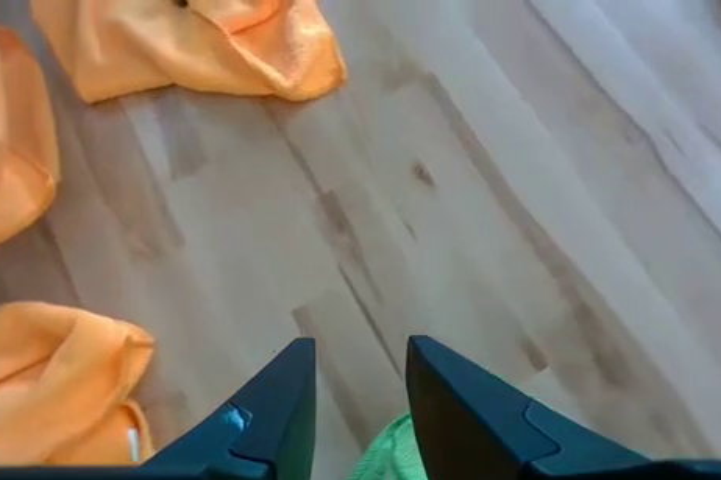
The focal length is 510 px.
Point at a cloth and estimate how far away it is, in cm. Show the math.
Location: (245, 47)
Edges: (53, 51), (337, 51)
Apparent size = 337 - 53 = 284 px
Actual size ≈ 22.5 cm
Depth = focal length × actual size / apparent size = 510 × 22.5 / 284 = 40.4 cm
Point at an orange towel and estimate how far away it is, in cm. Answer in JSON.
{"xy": [10, 398], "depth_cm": 30.5}
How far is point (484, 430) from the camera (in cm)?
7.0
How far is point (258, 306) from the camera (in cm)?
35.3
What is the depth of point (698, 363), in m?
0.316
